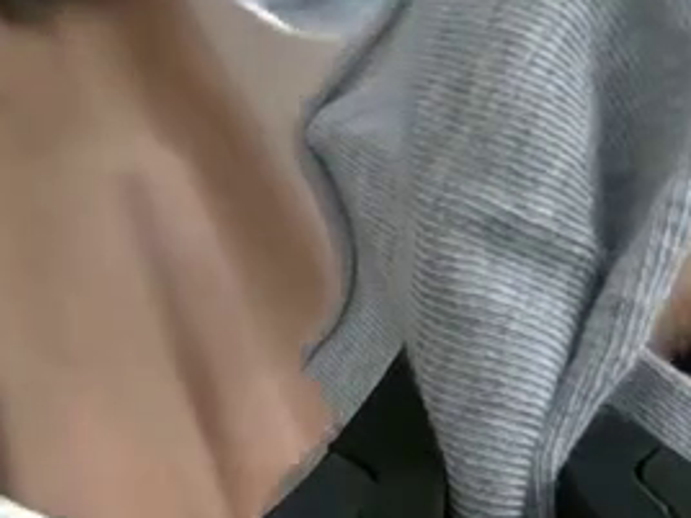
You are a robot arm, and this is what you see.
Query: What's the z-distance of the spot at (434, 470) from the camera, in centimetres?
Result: Somewhere near 7.1 cm.
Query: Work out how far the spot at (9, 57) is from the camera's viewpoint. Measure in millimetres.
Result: It's roughly 595 mm from the lens.
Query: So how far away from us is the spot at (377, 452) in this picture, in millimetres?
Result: 74 mm or so.
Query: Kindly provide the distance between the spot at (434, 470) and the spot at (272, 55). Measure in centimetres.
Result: That's roughly 21.5 cm.
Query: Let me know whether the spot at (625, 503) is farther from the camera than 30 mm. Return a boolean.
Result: True
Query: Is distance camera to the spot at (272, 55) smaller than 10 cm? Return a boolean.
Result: False
